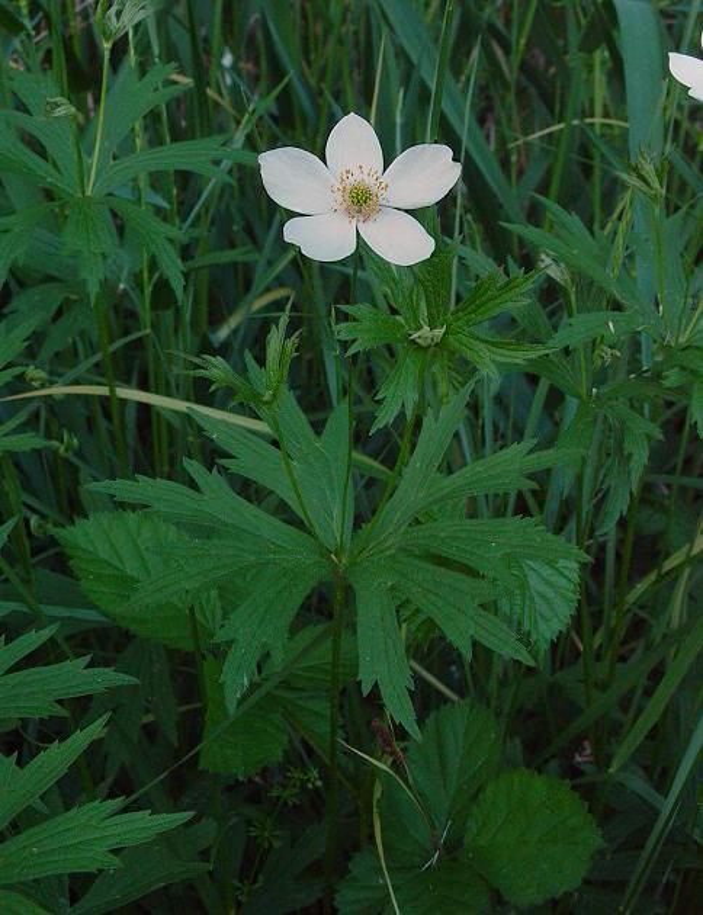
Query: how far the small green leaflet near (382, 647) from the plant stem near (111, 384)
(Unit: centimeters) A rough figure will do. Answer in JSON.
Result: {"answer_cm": 13}
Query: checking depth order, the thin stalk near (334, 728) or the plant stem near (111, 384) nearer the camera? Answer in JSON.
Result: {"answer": "thin stalk"}
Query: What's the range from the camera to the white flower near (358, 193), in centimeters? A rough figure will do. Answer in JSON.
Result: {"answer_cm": 40}
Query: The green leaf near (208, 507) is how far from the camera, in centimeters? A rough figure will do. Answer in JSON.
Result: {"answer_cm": 40}
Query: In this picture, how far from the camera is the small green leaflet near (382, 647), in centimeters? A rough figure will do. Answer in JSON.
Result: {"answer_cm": 38}
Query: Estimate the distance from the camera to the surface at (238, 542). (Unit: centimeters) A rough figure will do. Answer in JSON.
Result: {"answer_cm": 40}
